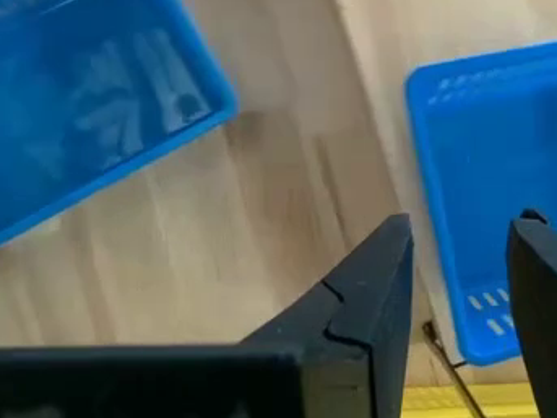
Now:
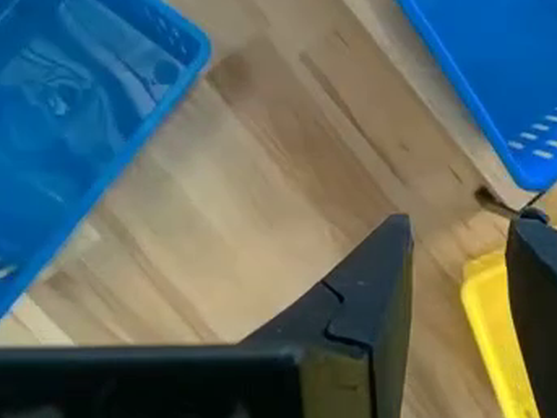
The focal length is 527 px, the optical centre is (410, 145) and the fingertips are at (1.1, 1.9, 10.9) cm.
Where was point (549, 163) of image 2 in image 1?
[495, 340]
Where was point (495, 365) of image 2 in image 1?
out of view
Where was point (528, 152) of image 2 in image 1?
[483, 317]
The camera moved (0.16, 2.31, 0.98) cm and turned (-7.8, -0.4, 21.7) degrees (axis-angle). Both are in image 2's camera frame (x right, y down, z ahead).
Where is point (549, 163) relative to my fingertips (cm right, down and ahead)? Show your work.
Same point in image 1: (495, 340)
Lens distortion: small
Corrected for the turn = (495, 340) rotated by (7.8, 0.4, -21.7) degrees = (546, 220)
Disparity in y = 220 − 163 = 57 px
Pixels from centre = 220 − 145 = 75 px
Depth = (focal length × move down − pixels from centre × move ahead) ÷ disparity = (527 × 2.31 − 75 × 0.98) ÷ 57 = (1217.37 − 73.5) ÷ 57 = 1143.87 ÷ 57 = 20.1 cm
Right of the camera = (x − centre x) × depth ÷ focal length = (549 − 410) × 20.1 ÷ 527 = 5.3 cm
Down from the camera = (y − centre y) × depth ÷ focal length = (163 − 145) × 20.1 ÷ 527 = 0.7 cm
From the fingertips = (right, down, depth) − fingertips = (5.3, 0.7, 20.1) − (1.1, 1.9, 10.9) = (4.2, -1.2, 9.2) cm
Between the fingers? no
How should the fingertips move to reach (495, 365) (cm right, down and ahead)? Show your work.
Same point in image 1: out of view, so can't triangulate
Estimated depth ≈ 24.9 cm
Right of the camera = (x − centre x) × depth ÷ focal length = (495 − 410) × 24.9 ÷ 527 = 4.0 cm
Down from the camera = (y − centre y) × depth ÷ focal length = (365 − 145) × 24.9 ÷ 527 = 10.4 cm
From the fingertips = (right, down, depth) − fingertips = (4.0, 10.4, 24.9) − (1.1, 1.9, 10.9) = (2.9, 8.5, 14.0) cm
Between the fingers? no
